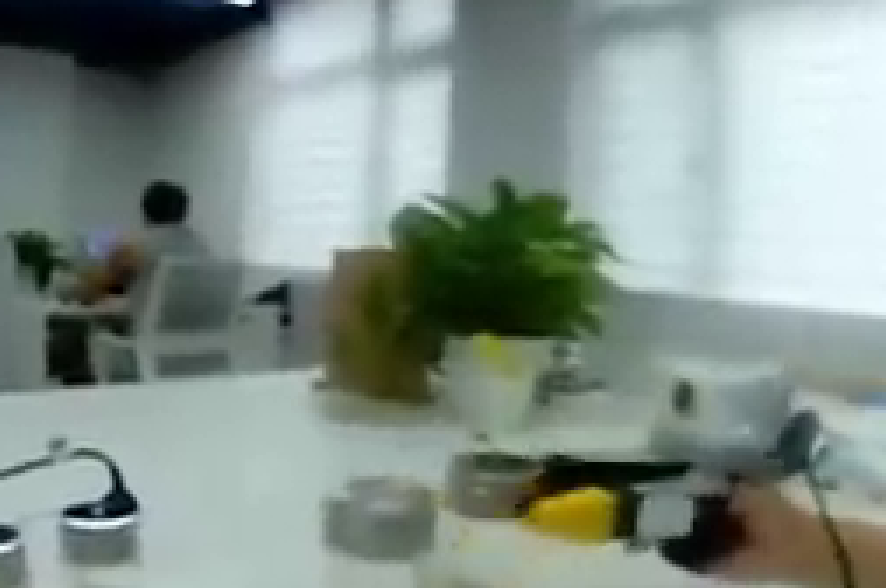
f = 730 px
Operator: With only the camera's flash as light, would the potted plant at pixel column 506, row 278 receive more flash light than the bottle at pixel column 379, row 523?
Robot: no
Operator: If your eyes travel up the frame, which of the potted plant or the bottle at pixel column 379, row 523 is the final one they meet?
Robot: the potted plant
